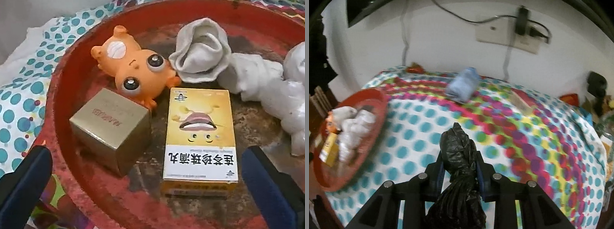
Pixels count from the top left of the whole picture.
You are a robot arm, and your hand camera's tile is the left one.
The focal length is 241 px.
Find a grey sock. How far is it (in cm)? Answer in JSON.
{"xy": [200, 51], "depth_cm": 21.1}
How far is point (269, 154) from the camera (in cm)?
18.0
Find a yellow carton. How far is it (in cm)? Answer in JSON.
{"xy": [200, 135], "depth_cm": 16.6}
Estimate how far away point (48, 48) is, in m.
0.564
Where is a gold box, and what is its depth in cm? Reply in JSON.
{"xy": [110, 127], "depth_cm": 15.8}
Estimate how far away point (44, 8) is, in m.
0.697
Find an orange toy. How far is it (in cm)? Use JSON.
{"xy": [136, 69], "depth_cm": 20.6}
